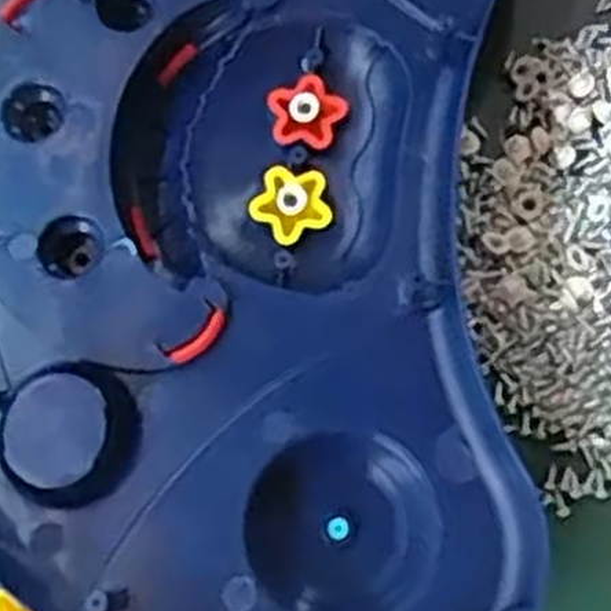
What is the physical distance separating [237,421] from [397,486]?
2.04 inches

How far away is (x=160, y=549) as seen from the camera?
323mm

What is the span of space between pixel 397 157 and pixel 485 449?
0.327 ft

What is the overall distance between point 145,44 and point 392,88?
0.285 ft

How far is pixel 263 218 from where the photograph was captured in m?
0.354

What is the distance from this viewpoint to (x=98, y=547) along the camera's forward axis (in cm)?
32.3

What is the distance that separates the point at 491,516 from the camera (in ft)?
1.063

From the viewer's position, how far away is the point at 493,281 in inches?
14.38

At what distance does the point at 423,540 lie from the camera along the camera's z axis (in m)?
0.324

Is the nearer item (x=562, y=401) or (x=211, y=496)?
(x=211, y=496)

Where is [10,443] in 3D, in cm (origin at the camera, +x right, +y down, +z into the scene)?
(-8.5, 3.9, 31.2)

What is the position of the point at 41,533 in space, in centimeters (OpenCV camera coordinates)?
(-7.8, 6.6, 32.4)

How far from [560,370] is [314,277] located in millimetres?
89

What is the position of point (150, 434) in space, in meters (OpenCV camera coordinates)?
(-0.047, 0.039, 0.330)

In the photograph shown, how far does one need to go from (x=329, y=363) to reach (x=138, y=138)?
105 millimetres

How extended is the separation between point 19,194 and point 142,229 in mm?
44

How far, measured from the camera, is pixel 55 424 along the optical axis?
12.43 inches

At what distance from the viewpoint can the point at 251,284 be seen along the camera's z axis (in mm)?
341

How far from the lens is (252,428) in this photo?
329 millimetres
